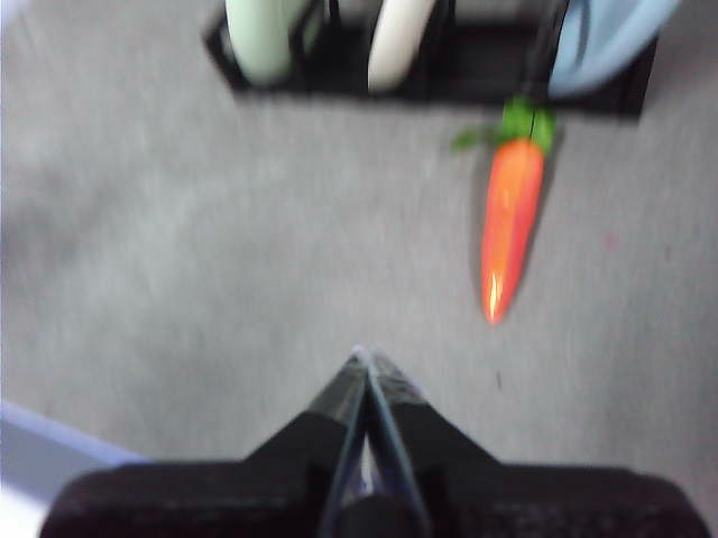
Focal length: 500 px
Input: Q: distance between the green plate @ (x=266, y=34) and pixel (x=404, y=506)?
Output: 0.432 m
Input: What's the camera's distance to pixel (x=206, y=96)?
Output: 0.559 m
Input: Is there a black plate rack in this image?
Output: Yes
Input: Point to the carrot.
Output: (x=512, y=220)
